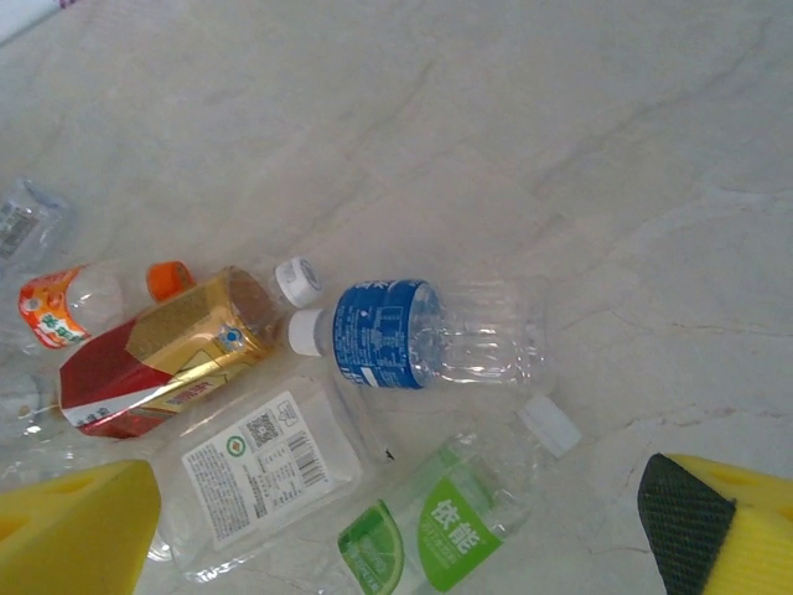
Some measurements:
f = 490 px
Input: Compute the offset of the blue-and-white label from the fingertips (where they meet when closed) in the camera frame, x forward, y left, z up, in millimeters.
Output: 177, 11, 29
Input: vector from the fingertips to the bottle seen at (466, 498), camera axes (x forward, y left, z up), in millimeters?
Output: 150, -36, -65
